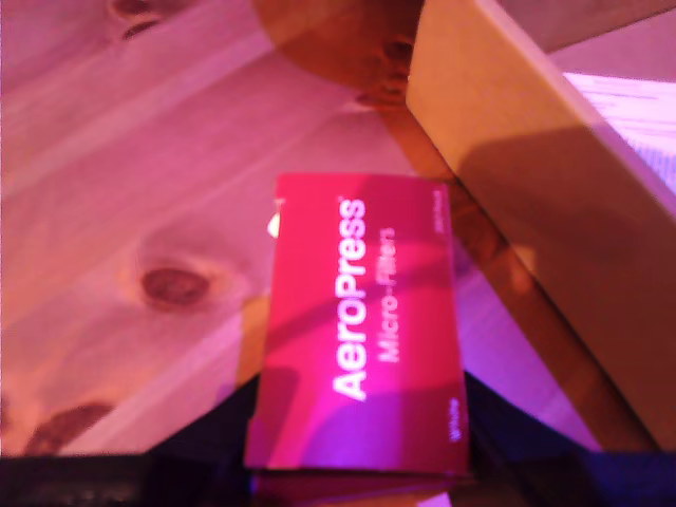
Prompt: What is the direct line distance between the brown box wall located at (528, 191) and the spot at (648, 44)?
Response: Approx. 14.4 cm.

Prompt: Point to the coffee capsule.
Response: No coffee capsule visible.

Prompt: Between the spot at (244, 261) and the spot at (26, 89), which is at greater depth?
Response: The spot at (26, 89).

